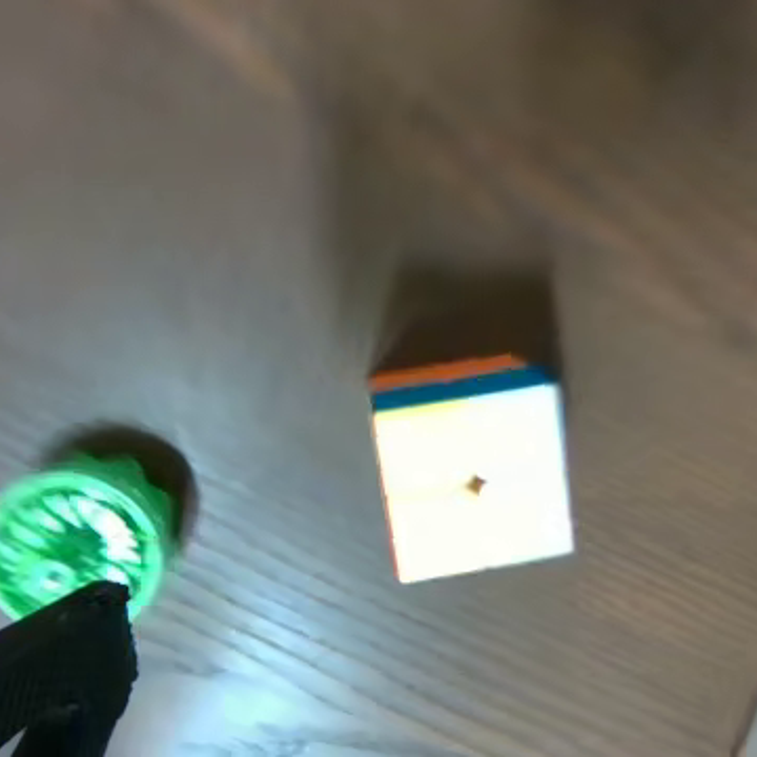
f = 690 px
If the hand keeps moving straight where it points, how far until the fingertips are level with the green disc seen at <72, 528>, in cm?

8.4

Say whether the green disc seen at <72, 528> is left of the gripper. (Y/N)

Y.

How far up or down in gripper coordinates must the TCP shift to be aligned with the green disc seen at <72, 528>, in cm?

down 5.1

